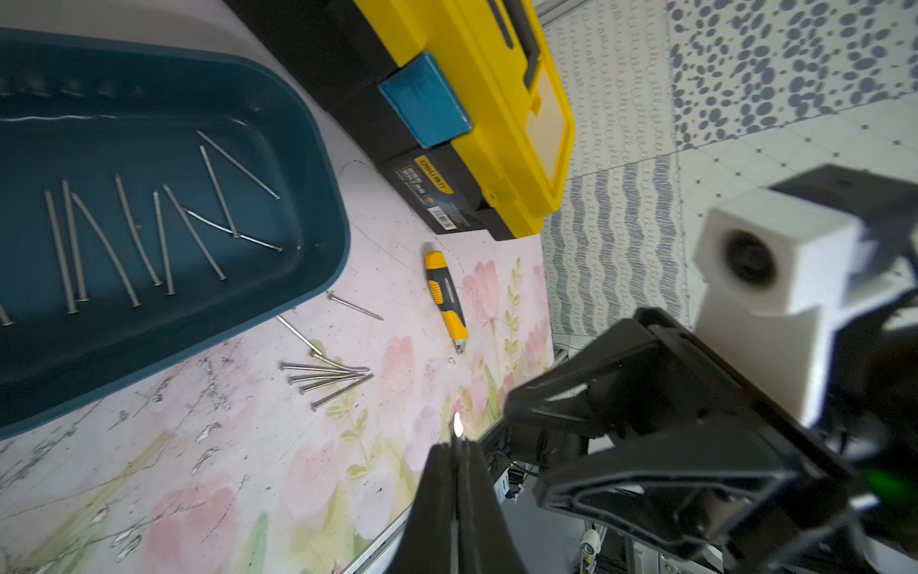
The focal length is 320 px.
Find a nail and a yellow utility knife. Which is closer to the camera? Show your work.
Nail: pixel (170, 194), depth ≈ 23.7 cm
Yellow utility knife: pixel (441, 283), depth ≈ 43.9 cm
Depths: 23.7 < 43.9
Closer: nail
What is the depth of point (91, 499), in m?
0.205
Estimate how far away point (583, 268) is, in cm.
76.7
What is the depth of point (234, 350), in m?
0.268
